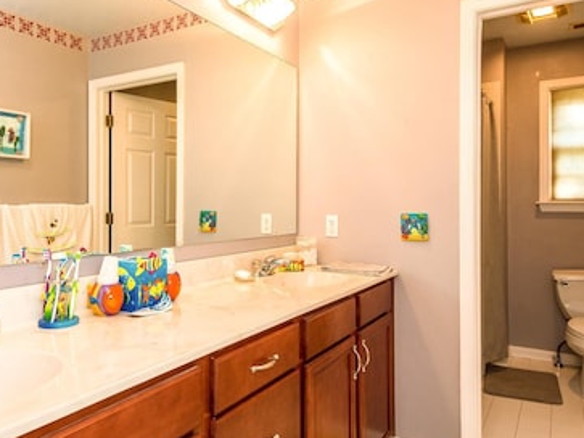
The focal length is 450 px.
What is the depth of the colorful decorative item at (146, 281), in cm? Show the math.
Endpoints: (144, 254), (144, 309)
True span ≈ 16.8 cm
Span in pixels = 309 − 254 = 55 px
Depth = focal length × true span / span in pixels = 450 × 16.8 / 55 = 137.5 cm
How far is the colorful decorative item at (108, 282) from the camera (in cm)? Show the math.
Endpoints: (107, 256), (107, 316)
True span ≈ 17.5 cm
Span in pixels = 316 − 256 = 60 px
Depth = focal length × true span / span in pixels = 450 × 17.5 / 60 = 131.2 cm
